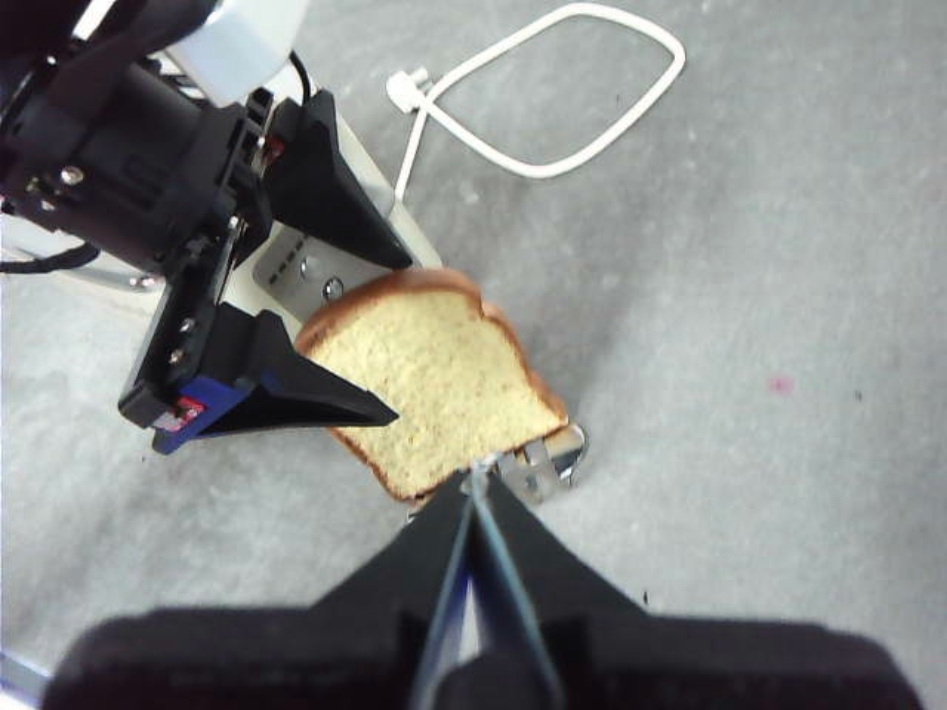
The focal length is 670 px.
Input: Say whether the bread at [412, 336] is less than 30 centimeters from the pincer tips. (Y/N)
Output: Y
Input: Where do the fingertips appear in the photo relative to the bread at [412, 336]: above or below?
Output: below
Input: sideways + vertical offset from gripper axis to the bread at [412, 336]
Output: left by 3.3 centimeters, then down by 3.2 centimeters
